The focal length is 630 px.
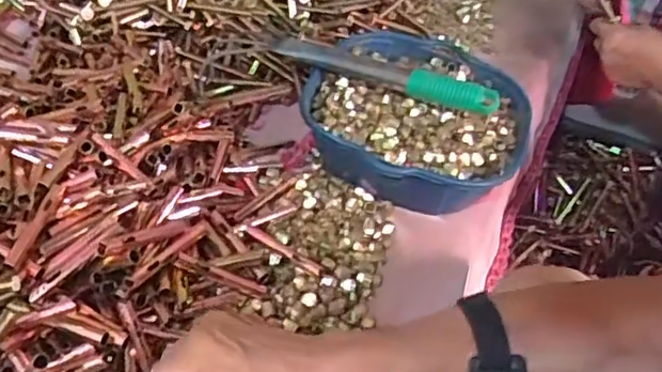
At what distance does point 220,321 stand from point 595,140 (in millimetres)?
1033

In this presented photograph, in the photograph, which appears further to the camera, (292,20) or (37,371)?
(292,20)

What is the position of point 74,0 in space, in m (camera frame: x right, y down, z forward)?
(-0.358, -0.257, 0.834)

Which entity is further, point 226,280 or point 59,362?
point 226,280

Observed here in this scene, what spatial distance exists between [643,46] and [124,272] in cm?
70.0

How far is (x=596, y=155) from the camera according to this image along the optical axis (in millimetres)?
1244

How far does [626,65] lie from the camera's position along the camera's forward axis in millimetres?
844

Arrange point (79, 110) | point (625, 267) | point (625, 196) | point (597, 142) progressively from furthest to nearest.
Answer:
point (597, 142), point (625, 196), point (625, 267), point (79, 110)

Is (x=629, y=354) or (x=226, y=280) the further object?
(x=226, y=280)

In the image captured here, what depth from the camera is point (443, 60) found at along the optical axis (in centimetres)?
73.8

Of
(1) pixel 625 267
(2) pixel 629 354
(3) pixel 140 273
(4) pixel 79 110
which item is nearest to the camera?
(2) pixel 629 354

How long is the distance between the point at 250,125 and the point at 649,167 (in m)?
0.799

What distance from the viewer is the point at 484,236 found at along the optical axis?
649mm

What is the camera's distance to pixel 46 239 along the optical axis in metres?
0.494

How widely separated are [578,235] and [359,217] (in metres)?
0.647

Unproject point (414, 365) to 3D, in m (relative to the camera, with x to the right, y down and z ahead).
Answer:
(0.051, 0.110, 0.409)

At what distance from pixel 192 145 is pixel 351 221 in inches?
7.83

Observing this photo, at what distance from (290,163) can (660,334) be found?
38.9cm

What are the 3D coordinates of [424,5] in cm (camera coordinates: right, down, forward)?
(14.8, -28.9, 99.9)

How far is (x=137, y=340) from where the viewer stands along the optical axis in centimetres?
48.2

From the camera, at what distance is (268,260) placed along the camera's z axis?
569mm

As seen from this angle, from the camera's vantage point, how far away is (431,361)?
0.412 metres

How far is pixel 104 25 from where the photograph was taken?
79.0 cm
